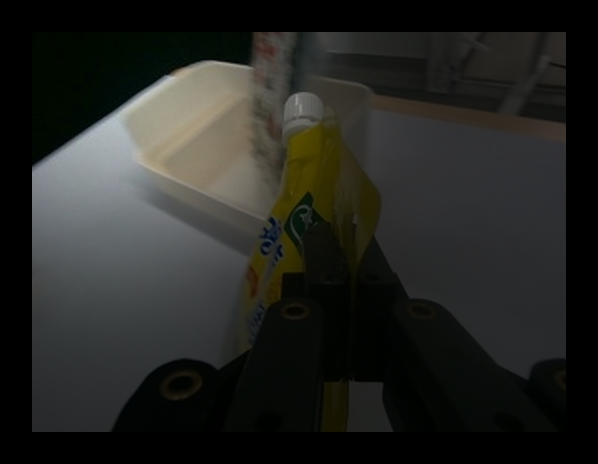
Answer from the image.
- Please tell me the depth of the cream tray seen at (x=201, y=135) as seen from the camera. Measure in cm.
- ~38.0 cm.
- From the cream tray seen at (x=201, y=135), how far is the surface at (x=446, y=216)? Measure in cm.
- ~25.5 cm.
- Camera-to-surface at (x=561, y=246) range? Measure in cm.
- ~27.3 cm.
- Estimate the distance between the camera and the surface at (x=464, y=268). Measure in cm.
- ~27.9 cm.
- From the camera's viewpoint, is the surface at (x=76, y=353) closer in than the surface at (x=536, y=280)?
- Nope.
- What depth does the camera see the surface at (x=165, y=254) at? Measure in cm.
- ~35.6 cm.
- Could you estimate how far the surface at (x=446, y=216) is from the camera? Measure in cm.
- ~31.5 cm.
